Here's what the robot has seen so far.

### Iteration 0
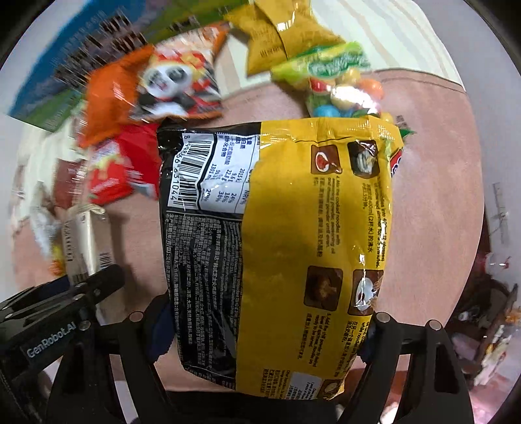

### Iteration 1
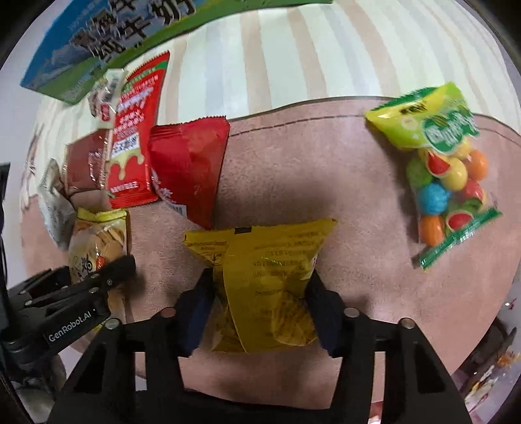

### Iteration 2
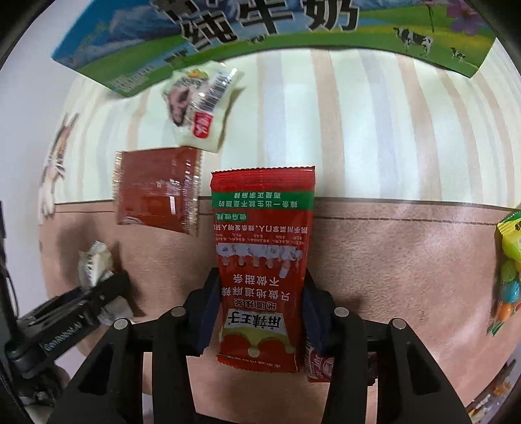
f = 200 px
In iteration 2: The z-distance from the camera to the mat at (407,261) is 10.3 centimeters.
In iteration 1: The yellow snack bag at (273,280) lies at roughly 8.8 centimeters from the camera.
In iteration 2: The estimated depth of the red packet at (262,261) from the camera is 9.2 centimeters.
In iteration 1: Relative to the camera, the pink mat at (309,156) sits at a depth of 11.9 centimeters.
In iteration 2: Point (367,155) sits 10.8 centimeters from the camera.
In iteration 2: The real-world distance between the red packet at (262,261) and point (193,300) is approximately 3.7 centimeters.
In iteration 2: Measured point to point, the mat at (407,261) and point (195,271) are 14.4 centimeters apart.
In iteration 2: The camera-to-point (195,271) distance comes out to 13.5 centimeters.
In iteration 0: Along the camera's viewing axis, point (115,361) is 13.1 centimeters out.
